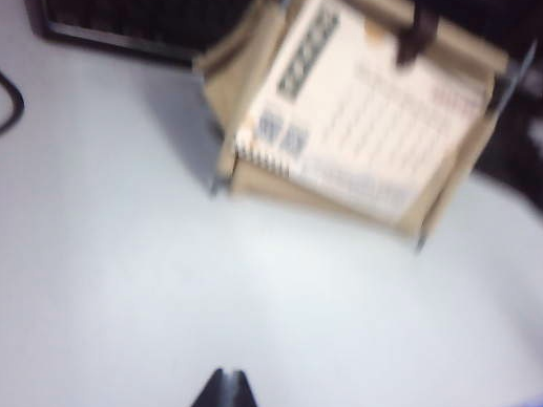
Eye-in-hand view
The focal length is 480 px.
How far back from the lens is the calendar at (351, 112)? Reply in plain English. The camera sees the calendar at (351, 112) at a depth of 12.6 inches.
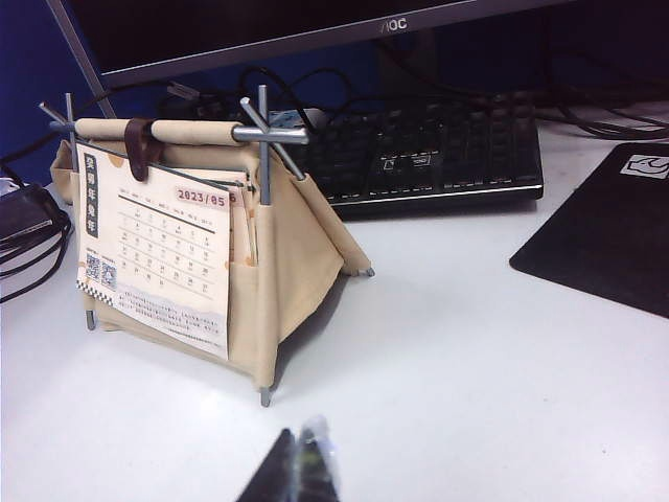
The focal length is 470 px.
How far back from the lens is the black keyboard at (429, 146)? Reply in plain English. The camera sees the black keyboard at (429, 146) at a depth of 16.8 inches.
